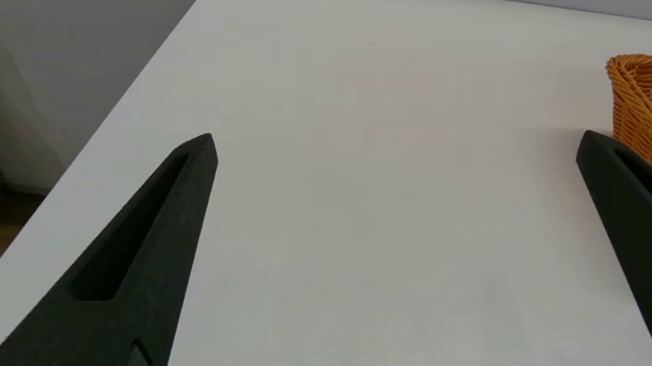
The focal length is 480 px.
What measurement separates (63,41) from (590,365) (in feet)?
3.18

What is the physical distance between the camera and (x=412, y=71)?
53.7 centimetres

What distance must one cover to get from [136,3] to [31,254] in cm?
59.8

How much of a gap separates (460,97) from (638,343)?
0.29m

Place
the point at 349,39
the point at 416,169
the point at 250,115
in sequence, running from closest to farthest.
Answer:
the point at 416,169 → the point at 250,115 → the point at 349,39

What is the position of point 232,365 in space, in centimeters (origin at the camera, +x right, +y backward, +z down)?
(-5.6, -29.9, 11.0)

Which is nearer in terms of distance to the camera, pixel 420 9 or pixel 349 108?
pixel 349 108

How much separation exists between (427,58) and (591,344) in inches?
14.27

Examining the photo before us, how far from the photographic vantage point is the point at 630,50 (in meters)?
0.61

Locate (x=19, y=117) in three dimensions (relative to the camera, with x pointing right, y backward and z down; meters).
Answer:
(-0.658, -1.091, -0.144)

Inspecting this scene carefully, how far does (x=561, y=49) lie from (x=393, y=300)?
45.3 centimetres

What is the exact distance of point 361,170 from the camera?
42.2 cm

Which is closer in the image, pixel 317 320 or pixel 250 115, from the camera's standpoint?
pixel 317 320

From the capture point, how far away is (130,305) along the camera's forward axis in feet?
0.25

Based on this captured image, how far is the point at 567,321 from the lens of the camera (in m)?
0.33

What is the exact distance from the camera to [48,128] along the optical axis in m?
1.10

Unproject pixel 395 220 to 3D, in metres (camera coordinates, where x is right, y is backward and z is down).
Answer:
(0.056, -0.383, 0.030)

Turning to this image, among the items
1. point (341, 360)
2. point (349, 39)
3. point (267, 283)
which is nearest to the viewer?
point (341, 360)

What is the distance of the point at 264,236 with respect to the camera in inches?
14.48

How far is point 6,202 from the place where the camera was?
1.32m

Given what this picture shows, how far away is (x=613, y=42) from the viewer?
62.2 centimetres

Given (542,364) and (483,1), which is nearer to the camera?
(542,364)

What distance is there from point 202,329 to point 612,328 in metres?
0.28
